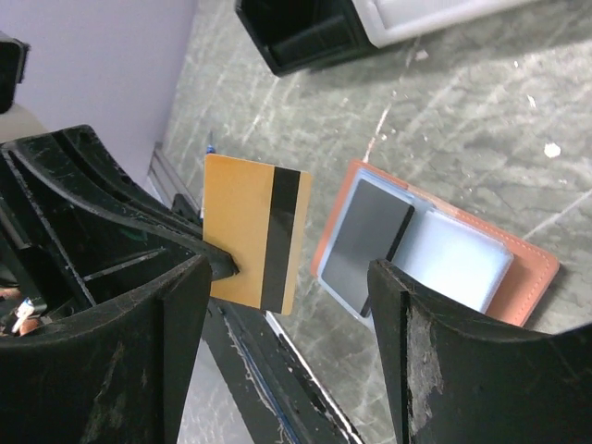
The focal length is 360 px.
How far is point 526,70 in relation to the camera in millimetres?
195

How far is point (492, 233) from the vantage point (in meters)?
0.201

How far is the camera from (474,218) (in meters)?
0.209

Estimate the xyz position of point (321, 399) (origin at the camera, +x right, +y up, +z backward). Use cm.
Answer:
(1.5, -14.6, -29.4)

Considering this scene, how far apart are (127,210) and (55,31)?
538 mm

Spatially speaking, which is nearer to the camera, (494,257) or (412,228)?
(494,257)

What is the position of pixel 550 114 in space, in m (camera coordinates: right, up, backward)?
(0.127, 0.054, -0.184)

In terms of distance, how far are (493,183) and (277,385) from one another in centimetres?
25.8

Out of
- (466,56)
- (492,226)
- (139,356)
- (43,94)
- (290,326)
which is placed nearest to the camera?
(139,356)

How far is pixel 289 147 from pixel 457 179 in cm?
18.5

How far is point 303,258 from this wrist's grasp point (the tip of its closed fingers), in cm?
18.1

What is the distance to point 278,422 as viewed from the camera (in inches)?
12.86

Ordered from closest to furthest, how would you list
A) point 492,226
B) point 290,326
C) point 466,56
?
point 492,226 → point 466,56 → point 290,326

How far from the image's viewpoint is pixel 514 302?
185mm

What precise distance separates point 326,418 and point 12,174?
265 millimetres

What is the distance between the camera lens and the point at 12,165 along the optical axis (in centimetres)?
17.2

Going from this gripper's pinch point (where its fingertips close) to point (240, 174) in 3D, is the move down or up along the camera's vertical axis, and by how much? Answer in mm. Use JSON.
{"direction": "up", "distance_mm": 39}

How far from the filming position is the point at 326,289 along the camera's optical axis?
0.929ft

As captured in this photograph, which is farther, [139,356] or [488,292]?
[488,292]

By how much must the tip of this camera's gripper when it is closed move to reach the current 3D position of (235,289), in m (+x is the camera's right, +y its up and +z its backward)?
(-0.034, -0.022, -0.052)

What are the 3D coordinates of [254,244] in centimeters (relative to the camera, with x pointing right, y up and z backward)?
(-2.5, -1.3, -19.0)

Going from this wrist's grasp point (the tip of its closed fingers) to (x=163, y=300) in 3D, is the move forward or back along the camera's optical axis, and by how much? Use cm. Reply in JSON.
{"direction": "back", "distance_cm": 5.0}

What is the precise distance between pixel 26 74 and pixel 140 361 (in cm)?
66.5

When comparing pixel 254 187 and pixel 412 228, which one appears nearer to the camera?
pixel 254 187

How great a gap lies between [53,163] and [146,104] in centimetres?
54.3

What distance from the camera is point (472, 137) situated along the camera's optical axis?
21.6cm

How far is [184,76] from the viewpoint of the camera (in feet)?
2.070
